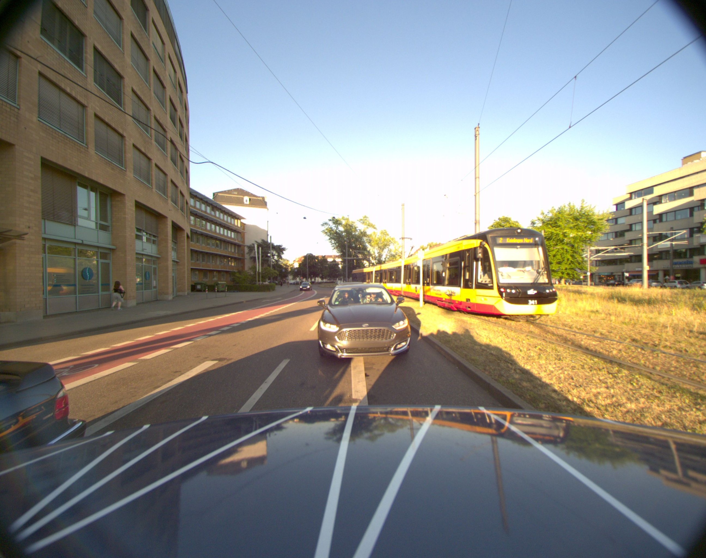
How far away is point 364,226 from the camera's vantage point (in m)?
72.4

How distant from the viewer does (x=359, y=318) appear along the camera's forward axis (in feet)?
15.9

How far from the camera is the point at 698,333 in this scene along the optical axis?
7.13 m

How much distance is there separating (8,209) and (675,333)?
74.5 feet

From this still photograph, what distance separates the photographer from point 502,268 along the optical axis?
1050 centimetres

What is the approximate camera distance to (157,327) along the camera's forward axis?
33.5 feet

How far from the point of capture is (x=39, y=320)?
33.4 ft

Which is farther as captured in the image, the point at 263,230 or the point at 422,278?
the point at 263,230

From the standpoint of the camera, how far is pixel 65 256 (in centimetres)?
1455

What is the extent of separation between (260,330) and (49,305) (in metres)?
10.8

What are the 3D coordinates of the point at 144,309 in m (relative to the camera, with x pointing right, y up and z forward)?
(-12.26, -1.63, 14.50)

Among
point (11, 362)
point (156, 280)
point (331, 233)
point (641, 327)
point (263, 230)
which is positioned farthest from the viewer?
point (331, 233)

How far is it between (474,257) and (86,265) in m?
19.0

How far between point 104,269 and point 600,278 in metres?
110

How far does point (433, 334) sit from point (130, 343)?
900cm

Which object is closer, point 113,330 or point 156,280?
point 113,330

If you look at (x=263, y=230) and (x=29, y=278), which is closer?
(x=29, y=278)

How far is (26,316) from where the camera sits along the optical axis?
9.73m

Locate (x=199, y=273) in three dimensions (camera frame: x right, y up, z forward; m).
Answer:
(-26.72, 1.48, 42.85)

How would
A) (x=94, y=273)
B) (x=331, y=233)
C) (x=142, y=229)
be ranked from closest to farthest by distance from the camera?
(x=94, y=273), (x=142, y=229), (x=331, y=233)

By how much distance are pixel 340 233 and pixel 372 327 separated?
6651 cm

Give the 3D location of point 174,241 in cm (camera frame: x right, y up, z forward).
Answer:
(-1736, 383, 2387)

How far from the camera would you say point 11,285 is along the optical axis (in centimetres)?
943
